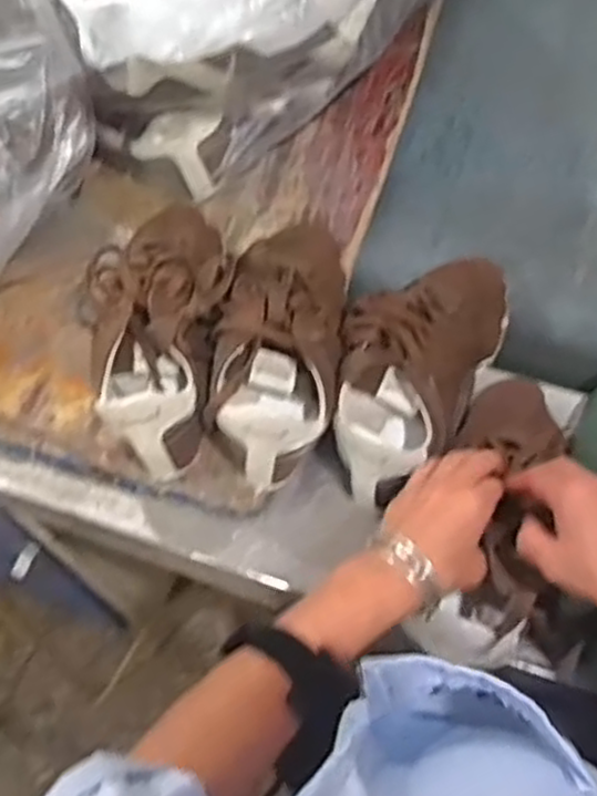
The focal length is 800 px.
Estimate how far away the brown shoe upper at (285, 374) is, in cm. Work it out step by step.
Endpoints: (292, 224), (259, 496)
Real size ≈ 23.1 cm
Size in the image = √((292 - 259)² + (496 - 224)²) = 274 px
Depth = focal length · real size / size in the image = 800 · 23.1 / 274 = 67.4 cm
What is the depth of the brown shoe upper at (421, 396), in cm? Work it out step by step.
Endpoints: (493, 262), (356, 500)
Real size ≈ 23.5 cm
Size in the image = √((493 - 356)² + (500 - 262)²) = 275 px
Depth = focal length · real size / size in the image = 800 · 23.5 / 275 = 68.4 cm
